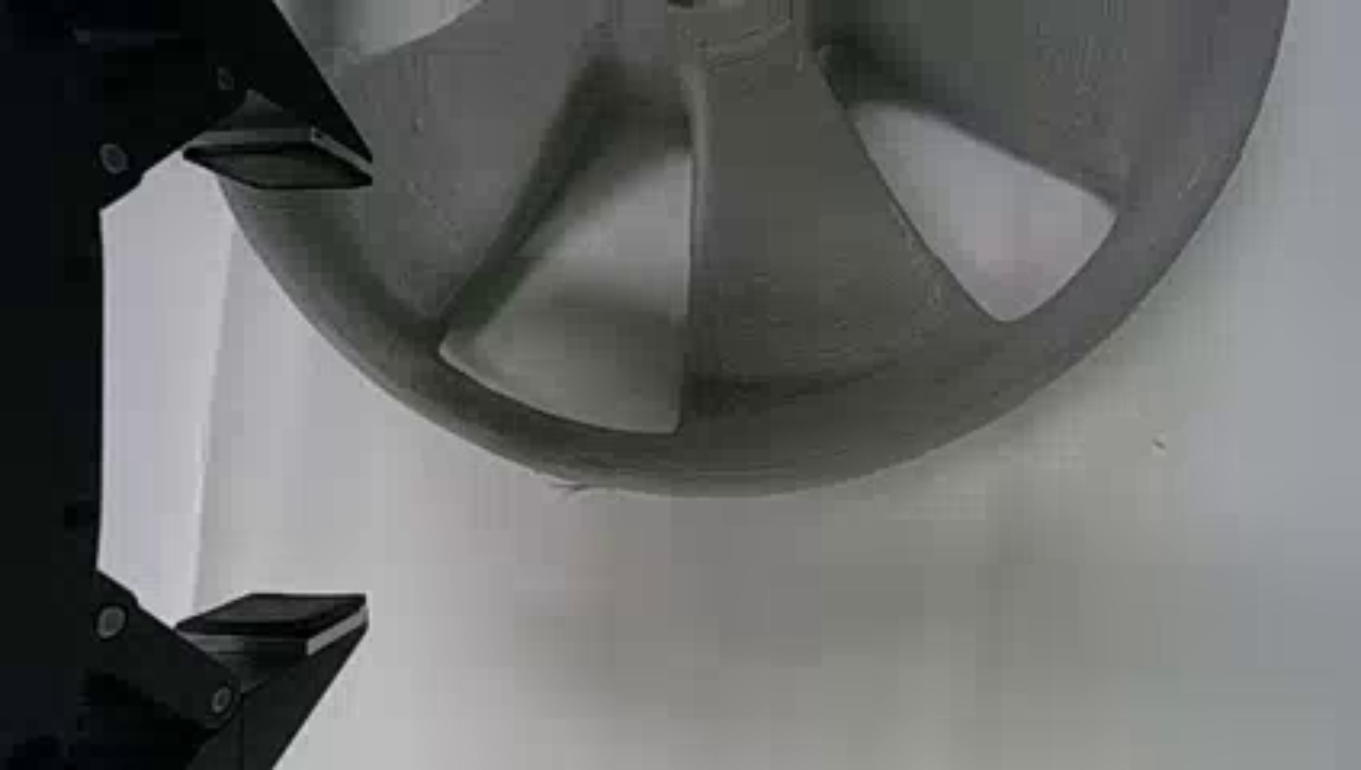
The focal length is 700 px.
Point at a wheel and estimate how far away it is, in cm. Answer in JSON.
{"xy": [858, 357], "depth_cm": 19.7}
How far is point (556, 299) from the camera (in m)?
0.221
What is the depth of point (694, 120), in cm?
19.8
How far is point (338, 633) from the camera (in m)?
0.127
